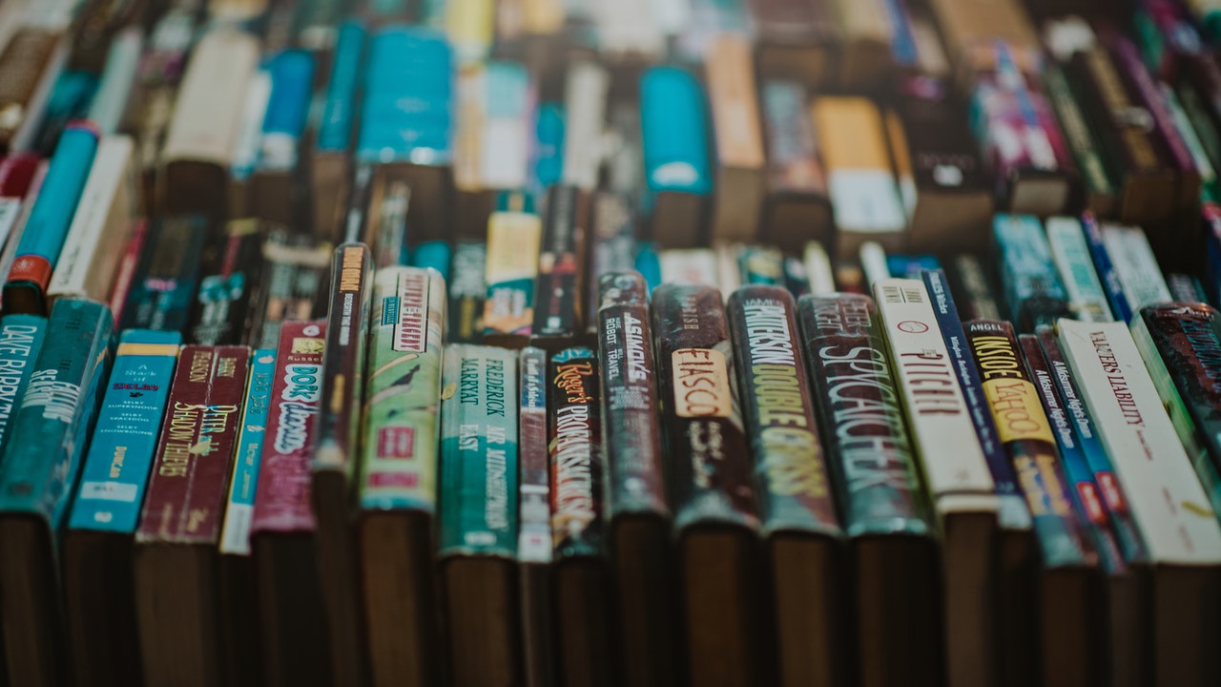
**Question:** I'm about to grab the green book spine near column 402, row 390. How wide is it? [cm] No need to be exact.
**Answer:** 3 cm, roughly.

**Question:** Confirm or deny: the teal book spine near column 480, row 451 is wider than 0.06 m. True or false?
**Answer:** False.

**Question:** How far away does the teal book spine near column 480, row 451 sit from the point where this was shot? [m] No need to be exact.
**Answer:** The teal book spine near column 480, row 451 sits about 0.83 m away.

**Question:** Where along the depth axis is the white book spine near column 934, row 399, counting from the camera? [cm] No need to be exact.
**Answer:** Somewhere near 81 cm.

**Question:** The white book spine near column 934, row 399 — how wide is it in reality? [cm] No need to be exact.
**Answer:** Probably around 3 cm.

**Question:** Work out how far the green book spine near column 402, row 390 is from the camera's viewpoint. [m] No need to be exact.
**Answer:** 0.81 m, roughly.

